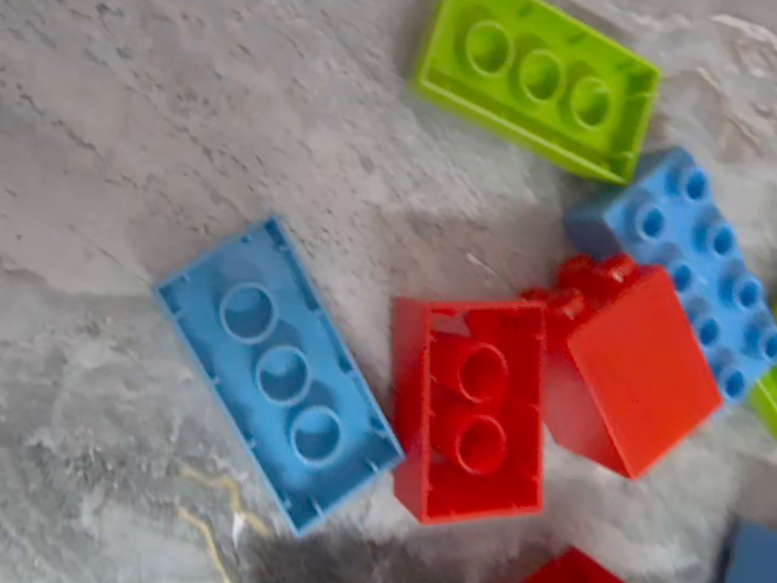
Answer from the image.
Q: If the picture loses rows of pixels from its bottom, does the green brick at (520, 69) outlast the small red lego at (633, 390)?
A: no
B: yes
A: B: yes
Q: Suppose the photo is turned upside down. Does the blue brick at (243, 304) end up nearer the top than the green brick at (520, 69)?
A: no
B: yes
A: B: yes
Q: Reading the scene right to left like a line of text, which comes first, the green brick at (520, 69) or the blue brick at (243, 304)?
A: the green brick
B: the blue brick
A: A: the green brick
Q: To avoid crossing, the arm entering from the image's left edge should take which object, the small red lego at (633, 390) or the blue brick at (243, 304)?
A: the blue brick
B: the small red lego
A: A: the blue brick
